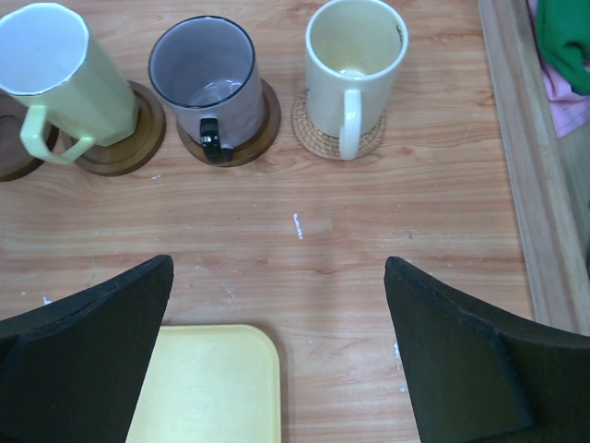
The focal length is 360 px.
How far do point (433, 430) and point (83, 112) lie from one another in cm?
32.6

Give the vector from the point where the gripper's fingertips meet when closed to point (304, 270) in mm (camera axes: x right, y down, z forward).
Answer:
(18, 29, 188)

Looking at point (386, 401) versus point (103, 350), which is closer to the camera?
point (103, 350)

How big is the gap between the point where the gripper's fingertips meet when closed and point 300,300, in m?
0.190

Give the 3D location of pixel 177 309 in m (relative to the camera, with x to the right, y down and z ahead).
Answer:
(-0.107, 0.085, 0.334)

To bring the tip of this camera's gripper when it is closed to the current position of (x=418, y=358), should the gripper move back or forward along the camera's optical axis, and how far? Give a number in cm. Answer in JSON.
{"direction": "back", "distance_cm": 3.6}

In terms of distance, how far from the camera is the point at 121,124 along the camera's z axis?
34.1 cm

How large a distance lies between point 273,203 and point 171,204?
104mm

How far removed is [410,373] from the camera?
0.120 meters

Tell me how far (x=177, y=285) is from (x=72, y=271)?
0.108 metres

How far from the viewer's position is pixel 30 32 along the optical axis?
0.287 m

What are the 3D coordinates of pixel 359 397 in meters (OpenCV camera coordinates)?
(0.058, 0.153, 0.306)

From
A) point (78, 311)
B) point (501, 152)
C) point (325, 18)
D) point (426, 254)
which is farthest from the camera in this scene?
point (501, 152)

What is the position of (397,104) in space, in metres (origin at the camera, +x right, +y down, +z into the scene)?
(0.111, -0.120, 0.377)

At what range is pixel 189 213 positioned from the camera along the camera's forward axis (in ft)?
1.175

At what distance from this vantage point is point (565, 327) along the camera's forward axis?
0.280m

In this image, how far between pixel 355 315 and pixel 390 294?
0.190 meters

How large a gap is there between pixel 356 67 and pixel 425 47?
9.6cm

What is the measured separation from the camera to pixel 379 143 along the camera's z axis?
1.203 feet

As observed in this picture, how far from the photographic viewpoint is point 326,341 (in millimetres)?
320

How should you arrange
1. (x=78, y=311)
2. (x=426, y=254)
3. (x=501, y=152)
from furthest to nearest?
(x=501, y=152) > (x=426, y=254) > (x=78, y=311)

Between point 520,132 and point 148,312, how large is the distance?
35.4 cm

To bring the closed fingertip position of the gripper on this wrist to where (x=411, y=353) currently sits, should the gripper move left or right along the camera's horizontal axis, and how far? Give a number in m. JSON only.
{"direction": "right", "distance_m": 0.046}

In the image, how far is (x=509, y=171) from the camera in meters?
0.351

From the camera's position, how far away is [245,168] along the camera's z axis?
1.206 feet

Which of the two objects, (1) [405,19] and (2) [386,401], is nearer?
(2) [386,401]

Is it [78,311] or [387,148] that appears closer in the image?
[78,311]
